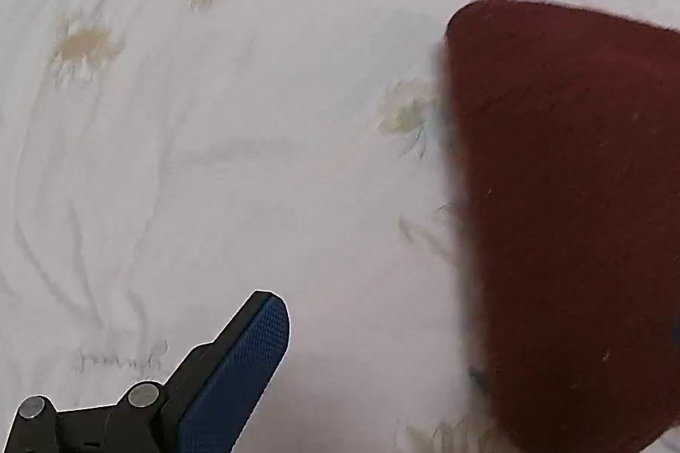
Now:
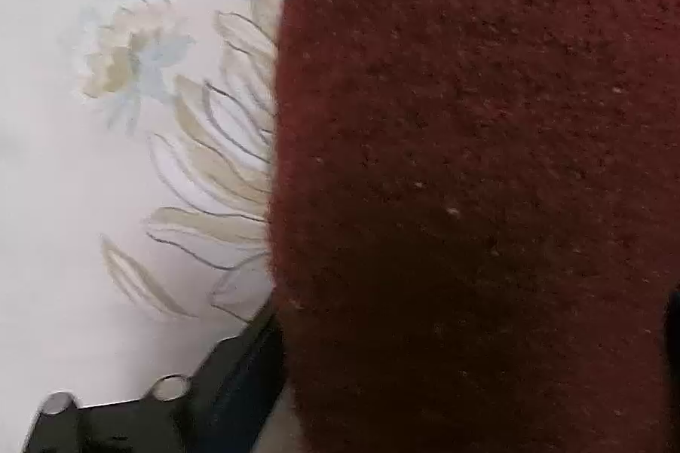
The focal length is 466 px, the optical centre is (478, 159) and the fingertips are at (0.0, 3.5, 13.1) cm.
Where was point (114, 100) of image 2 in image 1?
[405, 139]
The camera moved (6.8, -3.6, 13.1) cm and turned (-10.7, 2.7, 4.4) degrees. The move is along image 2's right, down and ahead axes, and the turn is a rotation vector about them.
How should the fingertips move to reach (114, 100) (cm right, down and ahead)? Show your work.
In image 1: (405, 139)
Lens distortion: too large to triangulate
Depth by eye ≈ 12.0 cm
Right of the camera ≈ -12.3 cm
Down from the camera ≈ -2.0 cm
Offset = (right, down, depth) - fingertips = (-12.3, -2.0, 12.0) - (0.0, 3.5, 13.1) = (-12.3, -5.5, -1.1) cm
Between the fingers? no
